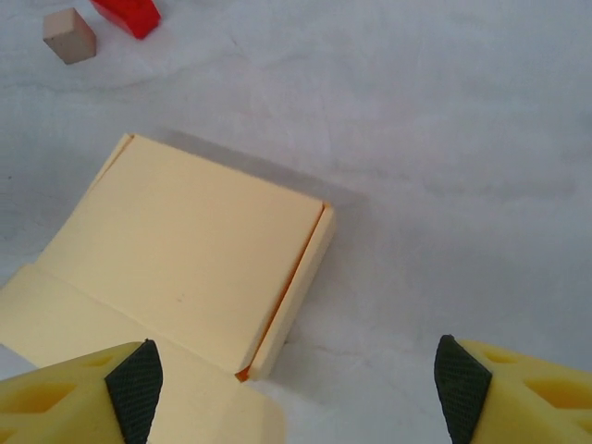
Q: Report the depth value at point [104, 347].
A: About 18.4 centimeters.
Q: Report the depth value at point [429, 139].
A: About 25.6 centimeters.
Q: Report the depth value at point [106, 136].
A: About 30.2 centimeters.
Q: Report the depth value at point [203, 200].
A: About 21.9 centimeters.
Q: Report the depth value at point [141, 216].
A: About 22.1 centimeters.
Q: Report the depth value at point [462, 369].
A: About 7.9 centimeters.
